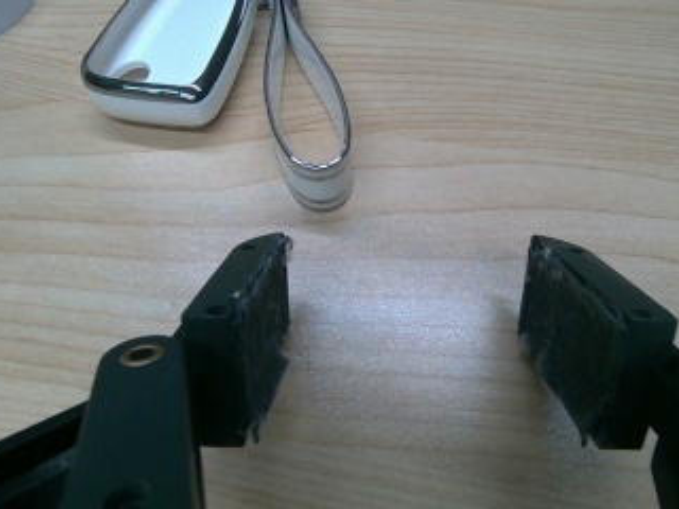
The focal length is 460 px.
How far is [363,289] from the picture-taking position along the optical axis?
0.373 ft

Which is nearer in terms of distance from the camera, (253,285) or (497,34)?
(253,285)

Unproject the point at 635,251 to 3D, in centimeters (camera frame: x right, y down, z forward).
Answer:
(7.7, -0.1, 11.5)

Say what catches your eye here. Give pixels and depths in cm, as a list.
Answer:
- fob [166, 56]: 14.0 cm
- loop strap [308, 117]: 14.2 cm

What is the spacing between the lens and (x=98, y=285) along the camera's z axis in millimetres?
117

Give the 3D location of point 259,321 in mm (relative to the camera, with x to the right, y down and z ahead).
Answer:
(-13, 11, 76)

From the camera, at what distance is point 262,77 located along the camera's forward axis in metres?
0.152

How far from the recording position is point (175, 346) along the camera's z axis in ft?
0.213

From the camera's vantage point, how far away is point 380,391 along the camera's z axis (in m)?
0.101

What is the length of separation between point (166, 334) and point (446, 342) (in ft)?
0.215

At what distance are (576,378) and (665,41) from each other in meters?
0.147

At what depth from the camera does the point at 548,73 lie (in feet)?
0.486

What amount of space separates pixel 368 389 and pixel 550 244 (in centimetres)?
4.9

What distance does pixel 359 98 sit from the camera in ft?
0.477

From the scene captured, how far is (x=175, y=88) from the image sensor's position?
0.424 feet

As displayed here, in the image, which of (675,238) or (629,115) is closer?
(675,238)

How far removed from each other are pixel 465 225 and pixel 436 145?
0.094 ft

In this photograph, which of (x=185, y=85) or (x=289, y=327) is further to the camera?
(x=185, y=85)
